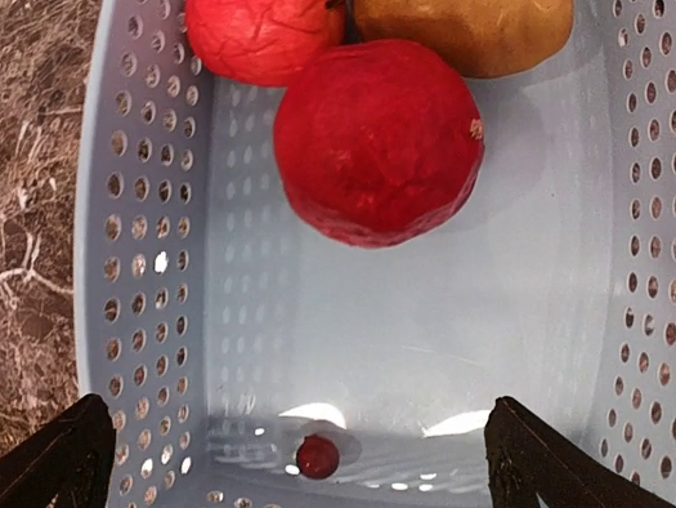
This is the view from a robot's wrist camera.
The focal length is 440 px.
<question>To line the hand up with the red fruit near (377, 138), how far left or right, and how far up or down? Measure in inches. Roughly is fine.</question>
<answer>right by 1, up by 2</answer>
<question>What distance is the red fruit near (377, 138) from the camera at? Measure in inches. Roughly is fine.</question>
<answer>5</answer>
